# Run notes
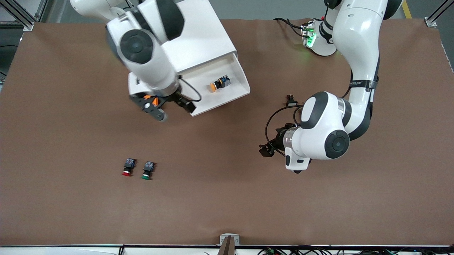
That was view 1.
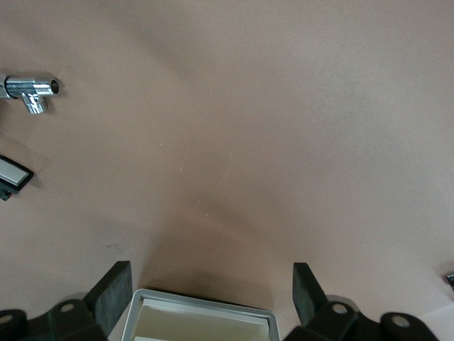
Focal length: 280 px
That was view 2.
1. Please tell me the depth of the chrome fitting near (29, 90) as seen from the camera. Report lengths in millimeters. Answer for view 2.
285 millimetres
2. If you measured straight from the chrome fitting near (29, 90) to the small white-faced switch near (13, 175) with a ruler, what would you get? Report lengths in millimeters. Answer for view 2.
130 millimetres
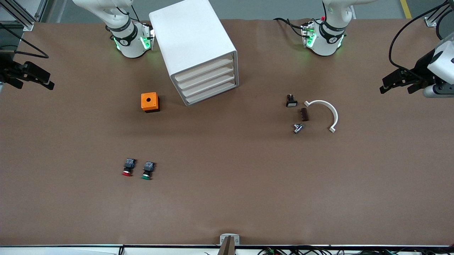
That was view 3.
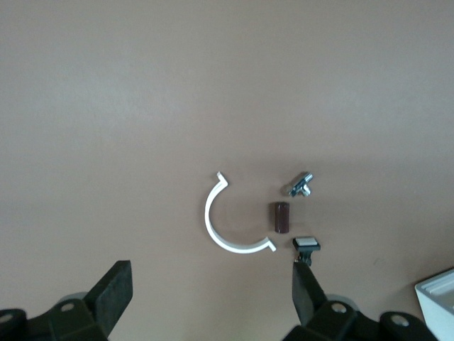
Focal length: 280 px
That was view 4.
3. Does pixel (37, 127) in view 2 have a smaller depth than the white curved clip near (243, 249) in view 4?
yes
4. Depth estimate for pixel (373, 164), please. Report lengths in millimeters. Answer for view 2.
355 millimetres
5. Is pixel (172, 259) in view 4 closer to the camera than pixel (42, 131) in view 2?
no
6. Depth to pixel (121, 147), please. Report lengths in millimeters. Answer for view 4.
535 millimetres
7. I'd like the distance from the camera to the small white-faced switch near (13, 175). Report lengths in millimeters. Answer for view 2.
349 millimetres
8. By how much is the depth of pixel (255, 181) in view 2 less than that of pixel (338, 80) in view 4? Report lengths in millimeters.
173 millimetres
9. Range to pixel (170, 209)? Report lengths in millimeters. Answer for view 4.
562 millimetres
